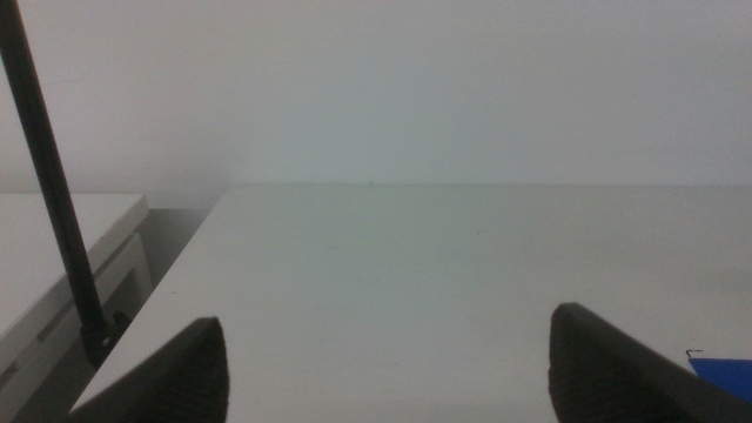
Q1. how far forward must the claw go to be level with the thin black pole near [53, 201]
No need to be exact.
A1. 29 cm

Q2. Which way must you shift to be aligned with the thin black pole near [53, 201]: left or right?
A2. left

